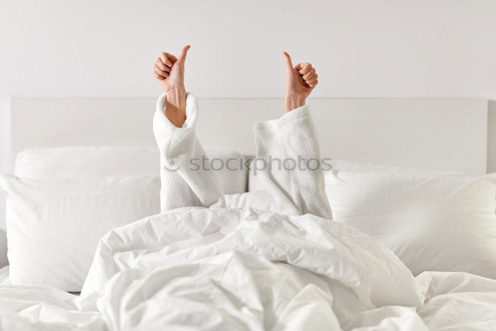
max-extent winner the white headboard vs the white pillow at 113,164: the white headboard
